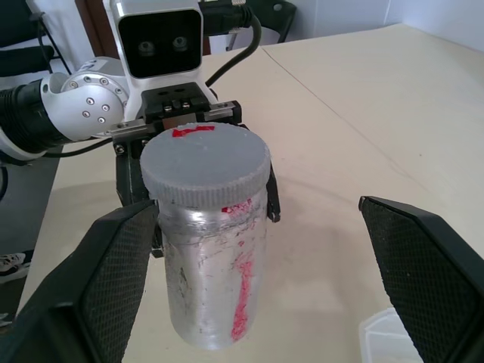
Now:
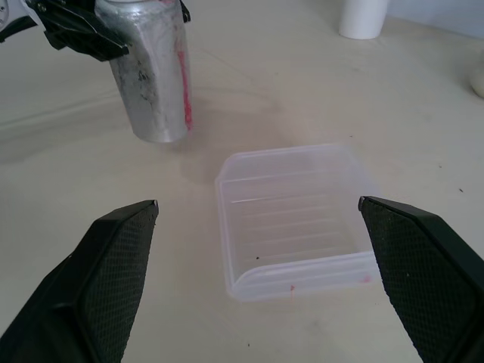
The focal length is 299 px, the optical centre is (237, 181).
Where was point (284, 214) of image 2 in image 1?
out of view
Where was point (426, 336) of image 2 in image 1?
on the gripper
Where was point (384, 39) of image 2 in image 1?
out of view
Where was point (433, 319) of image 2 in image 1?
on the gripper
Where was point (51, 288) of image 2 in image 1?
on the gripper
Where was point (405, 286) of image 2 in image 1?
on the gripper
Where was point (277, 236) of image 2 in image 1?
out of view
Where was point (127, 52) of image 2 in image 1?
moved
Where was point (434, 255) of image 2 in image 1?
on the gripper
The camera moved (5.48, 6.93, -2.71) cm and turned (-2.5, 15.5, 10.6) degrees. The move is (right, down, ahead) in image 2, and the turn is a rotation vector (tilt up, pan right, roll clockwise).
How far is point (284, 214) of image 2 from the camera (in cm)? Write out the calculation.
Same point in image 1: out of view, so can't triangulate
Depth by eye ≈ 23.5 cm
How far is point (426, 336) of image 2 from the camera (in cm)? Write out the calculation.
Same point in image 1: it moves with the camera, so can't triangulate
Depth by eye ≈ 6.8 cm
